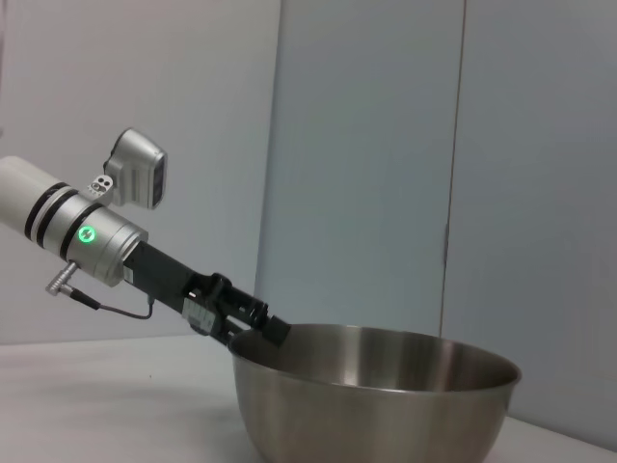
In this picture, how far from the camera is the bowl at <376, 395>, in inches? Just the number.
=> 13.6
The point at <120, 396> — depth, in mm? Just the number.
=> 581
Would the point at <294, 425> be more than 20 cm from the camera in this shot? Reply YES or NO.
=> YES
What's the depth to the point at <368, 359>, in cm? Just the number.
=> 54.1
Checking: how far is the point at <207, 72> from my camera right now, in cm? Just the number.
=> 89.1
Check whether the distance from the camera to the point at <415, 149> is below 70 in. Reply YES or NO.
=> YES
